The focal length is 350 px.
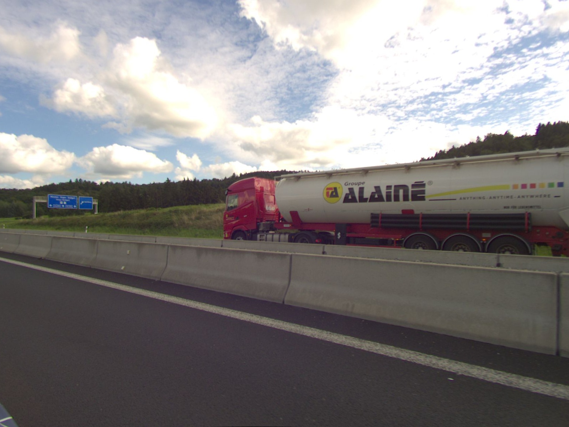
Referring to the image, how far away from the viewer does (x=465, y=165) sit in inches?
506

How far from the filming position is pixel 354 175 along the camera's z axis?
1521cm

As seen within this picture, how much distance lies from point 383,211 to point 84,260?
1074 cm

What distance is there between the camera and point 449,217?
1289cm

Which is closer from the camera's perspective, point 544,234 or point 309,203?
point 544,234

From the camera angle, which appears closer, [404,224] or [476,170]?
[476,170]

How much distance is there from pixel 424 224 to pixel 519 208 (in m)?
2.81

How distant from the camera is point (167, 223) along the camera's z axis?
39.9 metres

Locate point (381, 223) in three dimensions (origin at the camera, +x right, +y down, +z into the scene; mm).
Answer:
(3873, 382, 14656)

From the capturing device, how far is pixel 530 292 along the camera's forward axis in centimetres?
417

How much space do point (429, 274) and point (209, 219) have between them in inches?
1340

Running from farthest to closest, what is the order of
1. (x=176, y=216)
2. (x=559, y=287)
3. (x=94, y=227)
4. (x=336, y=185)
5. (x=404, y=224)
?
(x=94, y=227) > (x=176, y=216) > (x=336, y=185) > (x=404, y=224) > (x=559, y=287)

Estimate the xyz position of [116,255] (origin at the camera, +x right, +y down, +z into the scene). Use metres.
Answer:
(-4.63, 1.12, 9.43)

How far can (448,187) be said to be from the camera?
41.8 feet

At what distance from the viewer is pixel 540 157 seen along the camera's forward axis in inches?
459

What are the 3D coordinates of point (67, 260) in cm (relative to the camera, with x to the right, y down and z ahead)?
(-704, 147, 1099)

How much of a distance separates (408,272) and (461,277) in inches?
24.3

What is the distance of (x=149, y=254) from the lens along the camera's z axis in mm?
8522

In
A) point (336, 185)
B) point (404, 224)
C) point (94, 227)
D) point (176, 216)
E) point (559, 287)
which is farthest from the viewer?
point (94, 227)

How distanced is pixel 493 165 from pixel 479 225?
1980mm

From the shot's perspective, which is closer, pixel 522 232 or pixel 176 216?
pixel 522 232

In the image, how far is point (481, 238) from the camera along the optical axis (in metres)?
12.2

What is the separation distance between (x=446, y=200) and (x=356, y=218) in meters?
3.54
